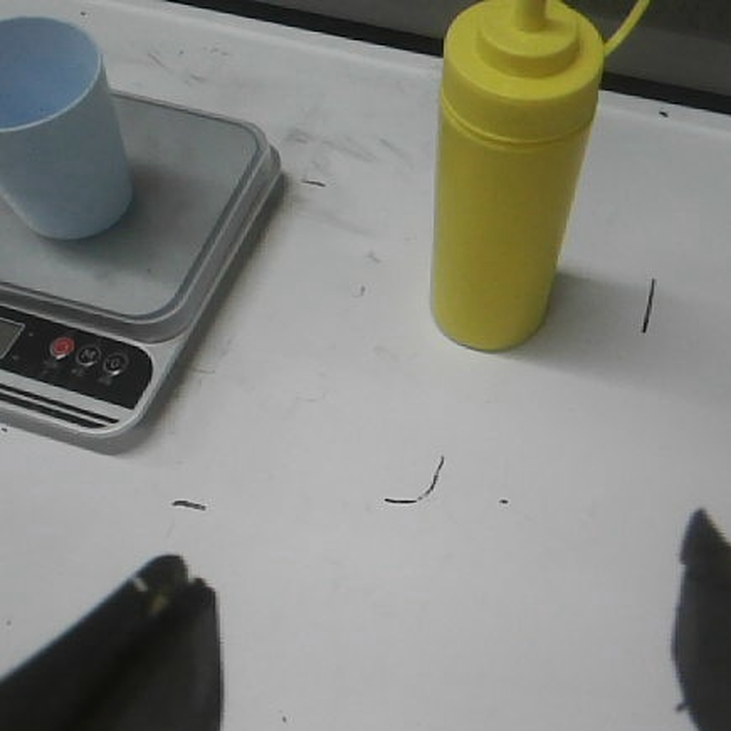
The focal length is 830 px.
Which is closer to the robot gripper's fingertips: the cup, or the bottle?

the bottle

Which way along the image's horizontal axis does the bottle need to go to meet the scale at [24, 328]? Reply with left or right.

left

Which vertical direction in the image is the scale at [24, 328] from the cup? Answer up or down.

down

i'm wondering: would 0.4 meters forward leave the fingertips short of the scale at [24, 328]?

no

